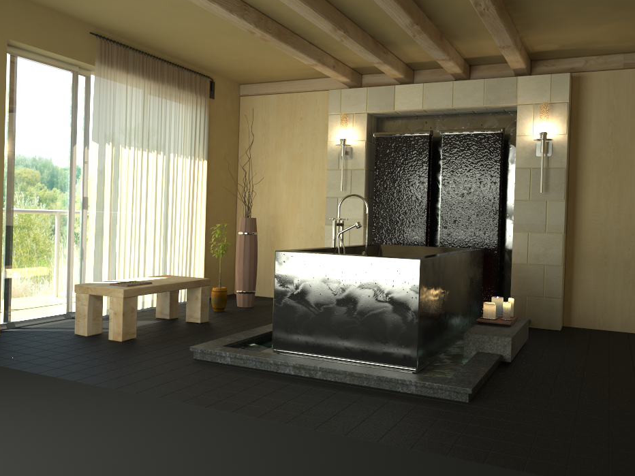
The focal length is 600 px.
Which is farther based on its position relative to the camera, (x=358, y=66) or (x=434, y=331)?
(x=358, y=66)

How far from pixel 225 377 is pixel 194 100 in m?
3.94

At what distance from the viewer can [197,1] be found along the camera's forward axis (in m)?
4.28

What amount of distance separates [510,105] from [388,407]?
3784 mm

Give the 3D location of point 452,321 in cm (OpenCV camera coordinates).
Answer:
(105, 64, 470)

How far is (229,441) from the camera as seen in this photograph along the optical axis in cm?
266

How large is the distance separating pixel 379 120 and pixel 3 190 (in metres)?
3.87

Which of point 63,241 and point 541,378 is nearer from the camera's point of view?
point 541,378

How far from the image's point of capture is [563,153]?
5685mm

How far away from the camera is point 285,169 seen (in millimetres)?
7344

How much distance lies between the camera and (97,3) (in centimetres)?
481

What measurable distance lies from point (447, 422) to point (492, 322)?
1.83 metres

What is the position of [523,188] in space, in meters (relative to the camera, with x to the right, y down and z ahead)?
(1.99, -0.47, 5.84)

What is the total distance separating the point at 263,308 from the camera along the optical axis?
656 cm

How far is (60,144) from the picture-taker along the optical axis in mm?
5367

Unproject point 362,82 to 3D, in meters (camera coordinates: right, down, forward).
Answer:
(0.52, -1.79, 6.88)

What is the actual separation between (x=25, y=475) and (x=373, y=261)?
2.37m

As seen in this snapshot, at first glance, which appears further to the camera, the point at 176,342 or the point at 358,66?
the point at 358,66

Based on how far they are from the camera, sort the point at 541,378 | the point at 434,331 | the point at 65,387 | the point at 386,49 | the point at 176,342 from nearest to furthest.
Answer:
the point at 65,387, the point at 541,378, the point at 434,331, the point at 176,342, the point at 386,49

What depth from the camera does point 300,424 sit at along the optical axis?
290 cm

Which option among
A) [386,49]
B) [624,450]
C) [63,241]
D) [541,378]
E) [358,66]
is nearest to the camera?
[624,450]

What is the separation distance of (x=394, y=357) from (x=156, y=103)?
12.4 feet

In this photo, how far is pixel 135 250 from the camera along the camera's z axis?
5.99 metres
